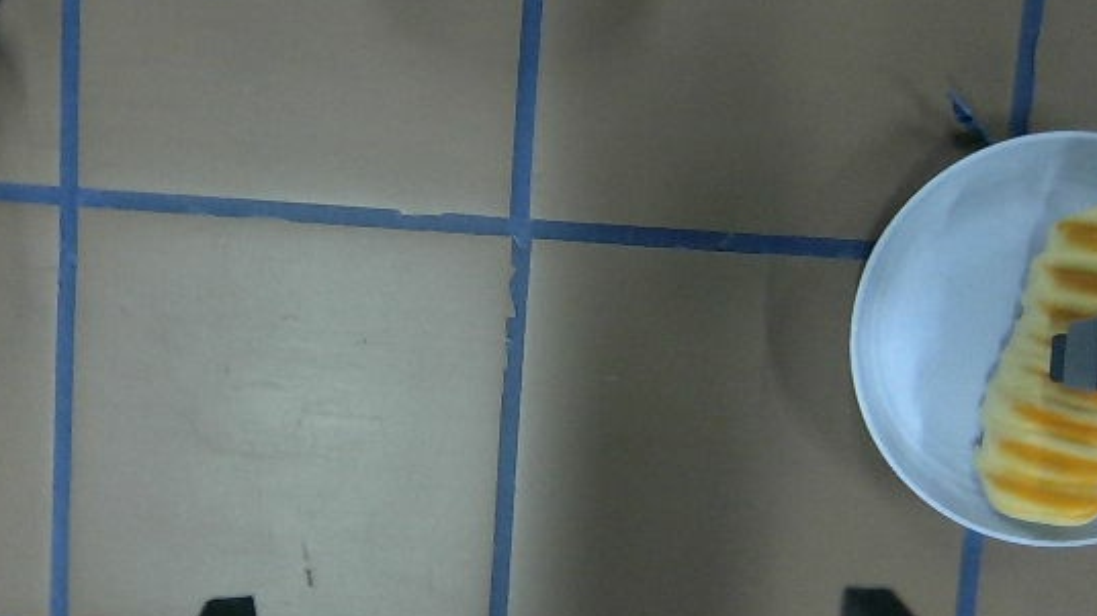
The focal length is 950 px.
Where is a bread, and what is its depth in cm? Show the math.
Location: (1048, 451)
Opposite edges: (1047, 244), (1047, 522)
Apparent size = 522 − 244 = 278 px
True size ≈ 13.1 cm
Distance = focal length × true size / apparent size = 950 × 13.1 / 278 = 44.8 cm
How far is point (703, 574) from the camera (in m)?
0.495
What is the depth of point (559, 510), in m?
0.497
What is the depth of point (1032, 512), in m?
0.447
